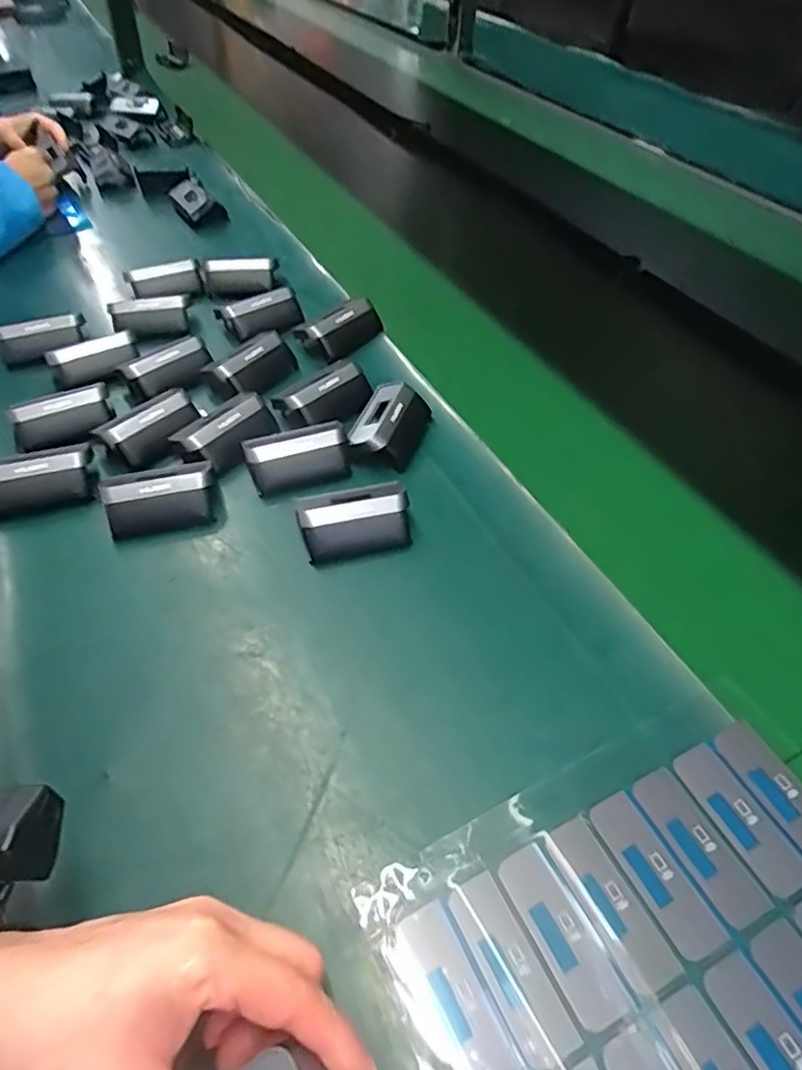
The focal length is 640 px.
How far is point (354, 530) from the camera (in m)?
0.406
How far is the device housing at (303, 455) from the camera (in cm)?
45.5
